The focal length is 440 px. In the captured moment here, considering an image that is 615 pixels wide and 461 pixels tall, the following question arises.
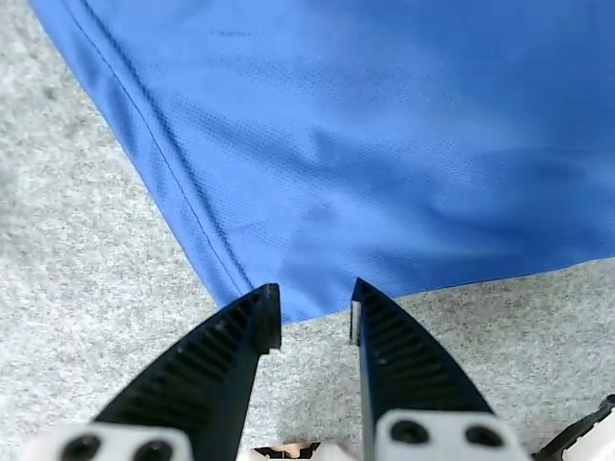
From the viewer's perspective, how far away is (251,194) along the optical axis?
0.188m

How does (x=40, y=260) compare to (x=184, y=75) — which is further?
(x=40, y=260)

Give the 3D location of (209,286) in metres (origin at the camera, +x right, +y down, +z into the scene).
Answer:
(-0.043, 0.030, 0.214)

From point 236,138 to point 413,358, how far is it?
0.373 ft

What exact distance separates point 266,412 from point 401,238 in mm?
138

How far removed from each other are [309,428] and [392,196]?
0.530 ft

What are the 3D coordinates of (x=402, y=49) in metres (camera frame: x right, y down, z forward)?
(0.038, -0.063, 0.157)

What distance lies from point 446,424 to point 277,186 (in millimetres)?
127

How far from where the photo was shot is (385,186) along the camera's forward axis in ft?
0.610

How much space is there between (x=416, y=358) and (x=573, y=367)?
0.199 meters

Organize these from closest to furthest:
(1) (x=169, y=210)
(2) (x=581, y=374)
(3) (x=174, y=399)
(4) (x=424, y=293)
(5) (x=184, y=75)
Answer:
(3) (x=174, y=399)
(5) (x=184, y=75)
(1) (x=169, y=210)
(4) (x=424, y=293)
(2) (x=581, y=374)

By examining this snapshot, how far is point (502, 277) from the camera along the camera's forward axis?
0.684ft

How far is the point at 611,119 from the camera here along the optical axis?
0.168 metres

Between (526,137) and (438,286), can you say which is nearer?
(526,137)

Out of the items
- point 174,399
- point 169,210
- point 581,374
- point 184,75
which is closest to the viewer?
point 174,399

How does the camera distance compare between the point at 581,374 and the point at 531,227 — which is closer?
the point at 531,227

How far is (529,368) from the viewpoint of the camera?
0.792ft

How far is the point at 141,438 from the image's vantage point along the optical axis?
0.072 m

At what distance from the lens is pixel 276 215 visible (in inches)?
7.63

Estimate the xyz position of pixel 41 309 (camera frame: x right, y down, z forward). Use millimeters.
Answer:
(-128, 42, 221)

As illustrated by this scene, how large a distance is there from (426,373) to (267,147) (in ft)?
0.371

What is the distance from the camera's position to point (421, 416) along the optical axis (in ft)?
0.252

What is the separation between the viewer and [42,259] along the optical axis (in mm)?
205
